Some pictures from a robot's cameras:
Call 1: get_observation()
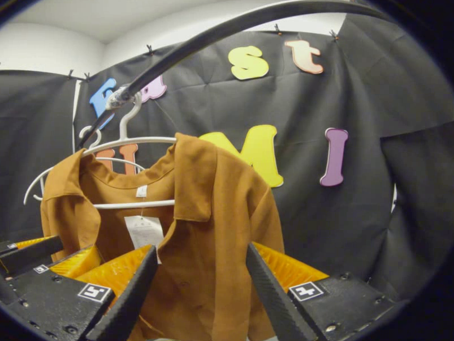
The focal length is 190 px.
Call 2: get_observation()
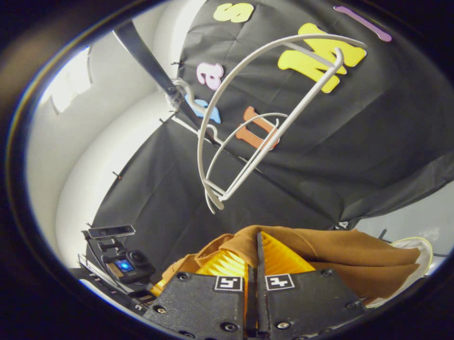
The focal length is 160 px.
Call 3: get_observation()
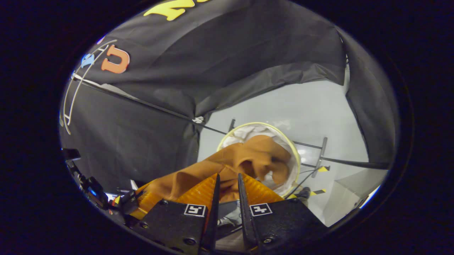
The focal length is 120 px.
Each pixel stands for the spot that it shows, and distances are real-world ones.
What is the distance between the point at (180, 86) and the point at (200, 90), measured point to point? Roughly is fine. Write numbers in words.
seventeen centimetres

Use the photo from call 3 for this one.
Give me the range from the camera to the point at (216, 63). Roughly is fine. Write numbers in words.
sixty centimetres

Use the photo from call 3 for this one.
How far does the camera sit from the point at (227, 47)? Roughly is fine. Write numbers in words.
forty-eight centimetres

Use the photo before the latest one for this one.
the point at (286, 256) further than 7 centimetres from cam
yes

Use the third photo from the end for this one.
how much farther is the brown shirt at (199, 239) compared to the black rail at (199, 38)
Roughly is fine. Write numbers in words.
ten centimetres

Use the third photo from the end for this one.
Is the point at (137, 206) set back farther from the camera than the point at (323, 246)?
no

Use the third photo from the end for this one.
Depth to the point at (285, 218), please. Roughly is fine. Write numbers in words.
seventy-seven centimetres

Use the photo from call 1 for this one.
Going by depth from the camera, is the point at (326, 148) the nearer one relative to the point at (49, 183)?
no

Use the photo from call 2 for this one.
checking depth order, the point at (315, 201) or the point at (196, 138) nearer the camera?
the point at (315, 201)

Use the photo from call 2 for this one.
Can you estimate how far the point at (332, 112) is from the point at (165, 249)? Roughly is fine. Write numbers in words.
one hundred sixty-six centimetres

